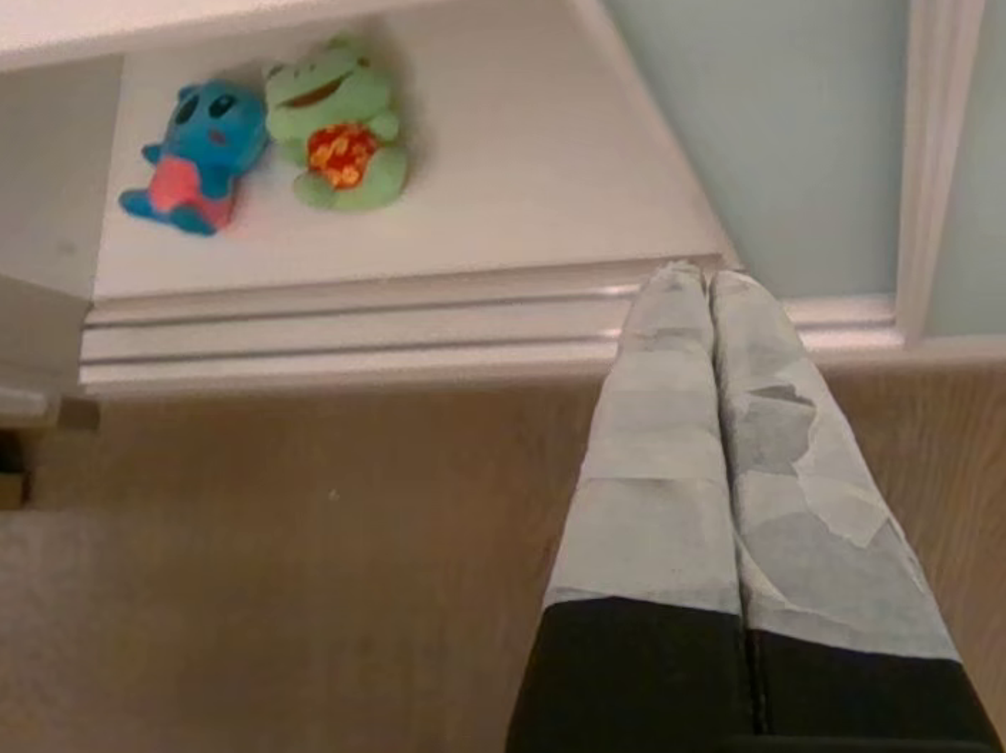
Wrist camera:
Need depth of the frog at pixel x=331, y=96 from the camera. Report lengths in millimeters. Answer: 929 millimeters
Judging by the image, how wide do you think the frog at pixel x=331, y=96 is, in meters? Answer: 0.124 meters
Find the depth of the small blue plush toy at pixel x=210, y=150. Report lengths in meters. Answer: 0.951 meters
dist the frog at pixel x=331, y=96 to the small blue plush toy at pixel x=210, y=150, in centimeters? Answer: 14.5 centimeters
